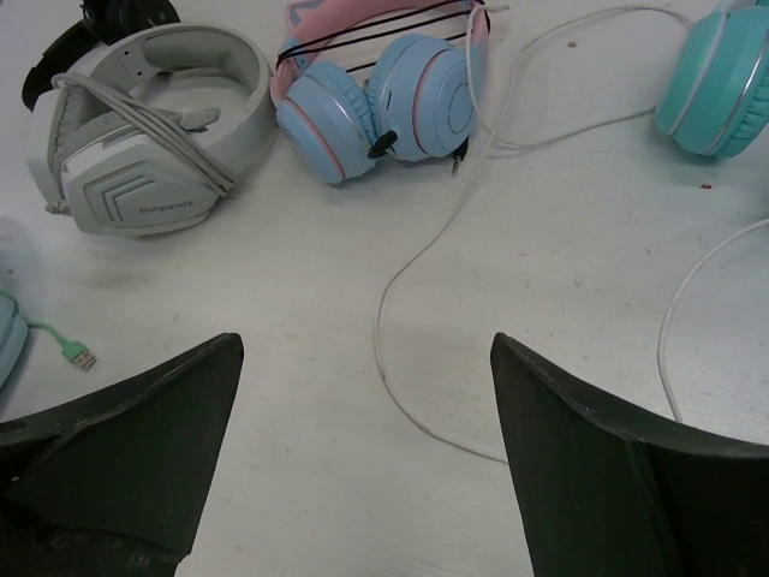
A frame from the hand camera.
### Suppose the fingertips of the gripper sit at the origin. Along the camera axes, x forward, y right, z down, where is the headphones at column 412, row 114, in mm?
(149, 24, -131)

### where is the headband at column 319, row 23 relative to the camera? answer as x, y, z in mm, using x forward, y right, z down.
(410, -58, -239)

